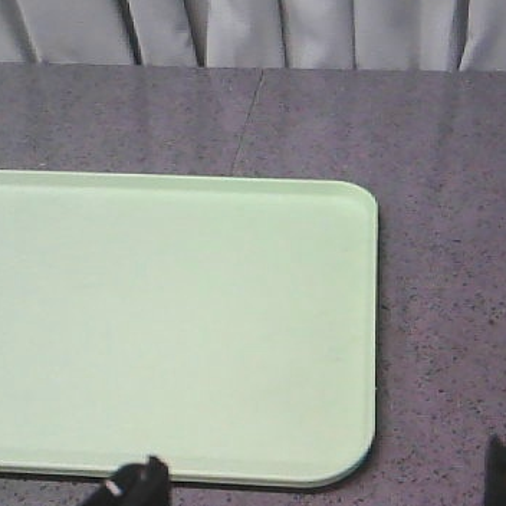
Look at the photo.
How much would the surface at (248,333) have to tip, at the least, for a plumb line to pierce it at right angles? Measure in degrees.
about 1°
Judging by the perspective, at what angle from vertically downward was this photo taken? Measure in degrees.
about 53°
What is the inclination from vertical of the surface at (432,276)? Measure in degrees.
about 90°
